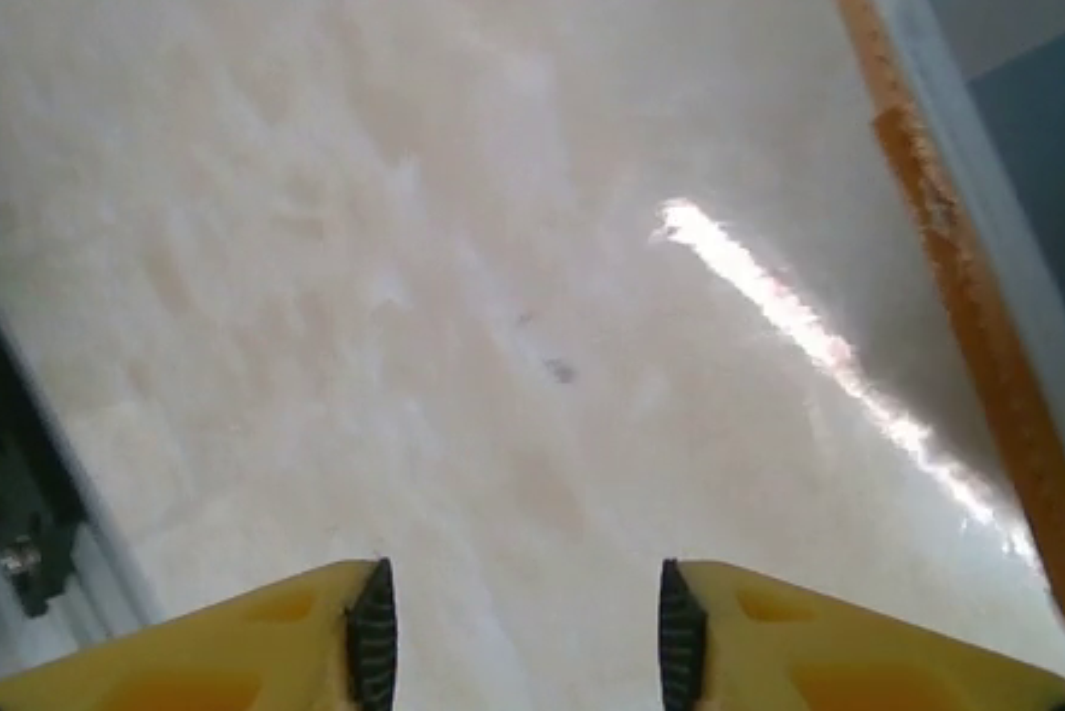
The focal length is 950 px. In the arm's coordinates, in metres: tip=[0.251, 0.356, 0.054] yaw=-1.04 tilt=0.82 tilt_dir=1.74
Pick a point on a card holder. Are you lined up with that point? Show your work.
Card holder: pixel (1001, 348)
Where the gripper would land, going straight down: (763, 473)
Offset right in the picture ~ 0.028 m
Offset up in the picture ~ 0.023 m
Picture right, in the arm's axes = (cos(yaw), sin(yaw)) = (cos(-1.04), sin(-1.04)) = (0.506, -0.862)
Picture up, in the arm's axes = (-sin(yaw), cos(yaw)) = (0.862, 0.506)
Move = offset right * picture right + offset up * picture up = 0.028 * (0.506, -0.862) + 0.023 * (0.862, 0.506) = (0.034, -0.012) m
New position = tip + move = (0.251, 0.356) + (0.034, -0.012) = (0.285, 0.344) m
Length of the move = sqrt(0.034**2 + (-0.012)**2) = 0.036 m
Lined up (within 0.02 m)? 0.036 >= 0.02, so no
